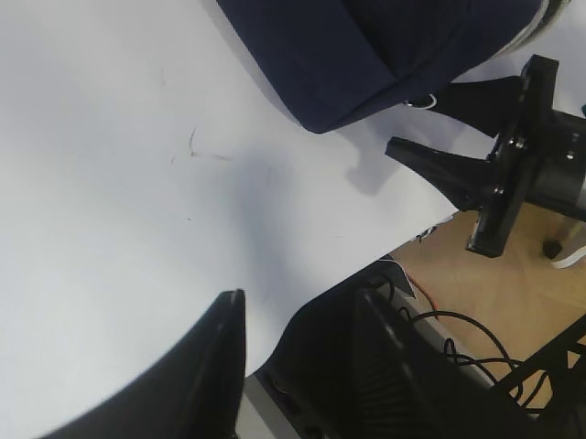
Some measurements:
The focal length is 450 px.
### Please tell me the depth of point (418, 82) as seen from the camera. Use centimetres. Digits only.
24.1

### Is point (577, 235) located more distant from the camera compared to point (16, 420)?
yes

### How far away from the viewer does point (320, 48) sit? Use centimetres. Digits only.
27.6

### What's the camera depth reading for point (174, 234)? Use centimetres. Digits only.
34.7

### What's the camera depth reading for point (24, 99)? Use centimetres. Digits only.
31.6

